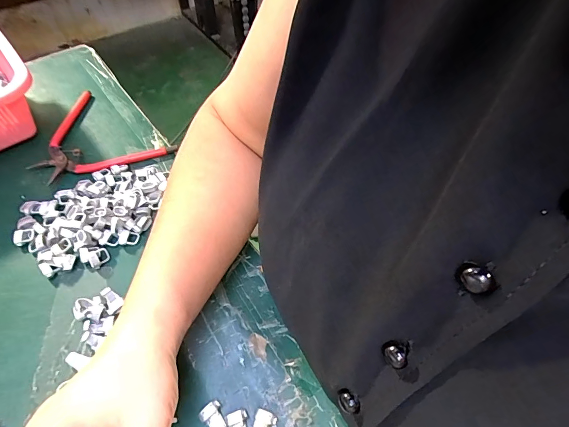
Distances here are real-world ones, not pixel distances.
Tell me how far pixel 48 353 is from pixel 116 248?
95 mm

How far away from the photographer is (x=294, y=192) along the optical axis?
19.0 cm

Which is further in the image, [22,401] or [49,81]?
[49,81]

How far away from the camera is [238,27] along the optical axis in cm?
75.4

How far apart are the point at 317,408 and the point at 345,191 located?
6.77 inches

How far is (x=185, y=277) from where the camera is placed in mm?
239

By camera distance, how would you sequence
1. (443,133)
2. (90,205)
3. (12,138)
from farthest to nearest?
(12,138) → (90,205) → (443,133)

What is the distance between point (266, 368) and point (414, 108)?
21.1 cm

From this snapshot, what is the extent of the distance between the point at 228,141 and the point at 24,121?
9.58 inches

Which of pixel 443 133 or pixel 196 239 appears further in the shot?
pixel 196 239

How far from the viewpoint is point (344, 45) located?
169mm

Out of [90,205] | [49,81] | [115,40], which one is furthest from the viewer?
[115,40]

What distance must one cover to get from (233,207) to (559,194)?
21.2 cm

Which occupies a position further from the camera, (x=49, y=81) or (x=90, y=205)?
(x=49, y=81)

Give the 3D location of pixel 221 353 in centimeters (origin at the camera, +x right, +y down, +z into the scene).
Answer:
(-4.9, 10.9, 26.8)

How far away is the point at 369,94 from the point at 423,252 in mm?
75

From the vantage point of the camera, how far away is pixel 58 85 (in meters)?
0.455

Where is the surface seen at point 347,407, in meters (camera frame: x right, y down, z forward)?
(0.030, 0.094, 0.167)

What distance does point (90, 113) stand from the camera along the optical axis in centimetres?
42.2

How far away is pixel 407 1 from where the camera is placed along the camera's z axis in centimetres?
15.2

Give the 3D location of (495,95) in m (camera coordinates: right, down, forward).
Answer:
(0.076, -0.043, 0.124)

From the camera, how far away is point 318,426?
24.2 centimetres

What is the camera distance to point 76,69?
0.472m
